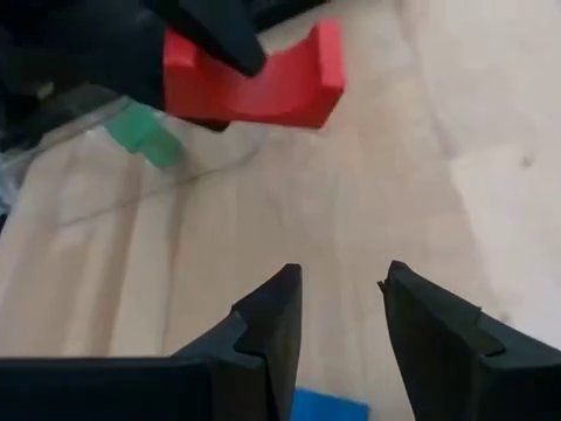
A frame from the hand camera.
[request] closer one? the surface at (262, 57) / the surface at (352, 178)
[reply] surface at (262, 57)
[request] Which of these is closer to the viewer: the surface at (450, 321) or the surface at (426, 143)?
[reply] surface at (450, 321)
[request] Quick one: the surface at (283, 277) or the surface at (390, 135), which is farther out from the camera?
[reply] surface at (390, 135)
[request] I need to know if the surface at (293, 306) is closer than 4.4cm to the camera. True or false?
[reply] false
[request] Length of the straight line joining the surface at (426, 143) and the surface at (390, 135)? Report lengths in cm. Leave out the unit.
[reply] 2.4
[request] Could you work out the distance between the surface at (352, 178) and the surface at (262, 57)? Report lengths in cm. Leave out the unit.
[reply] 12.0
